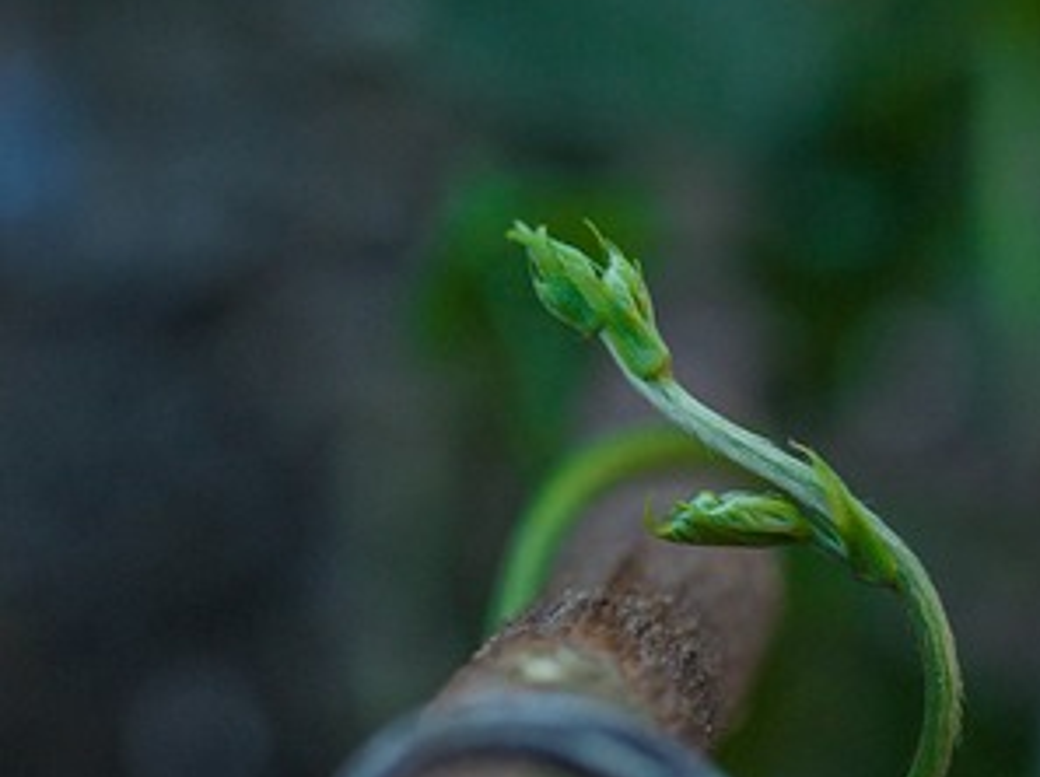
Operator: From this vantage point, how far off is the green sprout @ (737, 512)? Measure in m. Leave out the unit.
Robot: 0.391
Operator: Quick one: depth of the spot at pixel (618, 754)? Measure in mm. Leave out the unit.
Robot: 350
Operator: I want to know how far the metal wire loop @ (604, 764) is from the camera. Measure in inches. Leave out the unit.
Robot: 13.7
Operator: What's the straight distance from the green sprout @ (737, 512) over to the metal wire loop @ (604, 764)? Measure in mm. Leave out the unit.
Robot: 47
